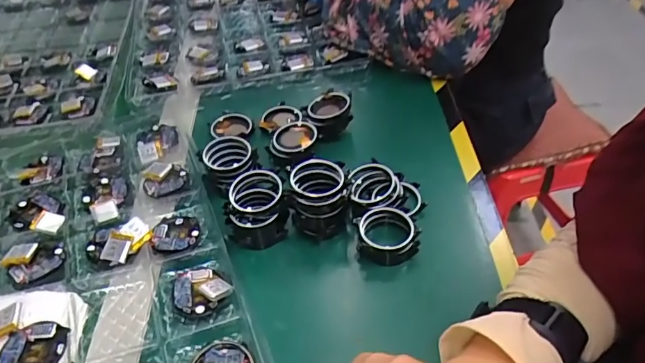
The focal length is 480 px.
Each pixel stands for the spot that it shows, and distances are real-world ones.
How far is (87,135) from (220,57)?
7.74 inches

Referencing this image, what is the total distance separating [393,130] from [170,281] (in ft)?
1.153

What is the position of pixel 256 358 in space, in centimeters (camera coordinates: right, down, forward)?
(-4.6, 12.3, 33.6)

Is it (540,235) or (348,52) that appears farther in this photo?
(540,235)

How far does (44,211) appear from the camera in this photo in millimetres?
431

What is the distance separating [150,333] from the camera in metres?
0.359

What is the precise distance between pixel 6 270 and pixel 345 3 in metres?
0.488

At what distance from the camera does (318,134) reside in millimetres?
499

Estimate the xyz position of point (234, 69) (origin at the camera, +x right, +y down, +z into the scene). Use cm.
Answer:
(-11.2, -14.2, 61.3)

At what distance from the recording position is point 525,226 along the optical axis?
1387 mm

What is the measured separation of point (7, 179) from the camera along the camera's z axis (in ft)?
1.552

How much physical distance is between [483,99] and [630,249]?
472 millimetres

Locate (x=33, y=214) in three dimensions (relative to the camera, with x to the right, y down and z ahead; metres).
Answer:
(-0.262, 0.030, 0.438)

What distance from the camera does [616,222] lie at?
0.305 meters

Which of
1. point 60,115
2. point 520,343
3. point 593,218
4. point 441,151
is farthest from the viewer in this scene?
point 441,151

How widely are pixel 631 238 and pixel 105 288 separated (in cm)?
37.6

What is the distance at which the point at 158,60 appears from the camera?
2.053 ft

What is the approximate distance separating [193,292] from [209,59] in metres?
0.356

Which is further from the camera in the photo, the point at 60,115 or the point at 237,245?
the point at 60,115

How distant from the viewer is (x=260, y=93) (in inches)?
22.82

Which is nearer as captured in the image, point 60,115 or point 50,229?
point 50,229

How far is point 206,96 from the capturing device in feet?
1.859

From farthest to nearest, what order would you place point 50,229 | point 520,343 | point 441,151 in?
point 441,151
point 50,229
point 520,343
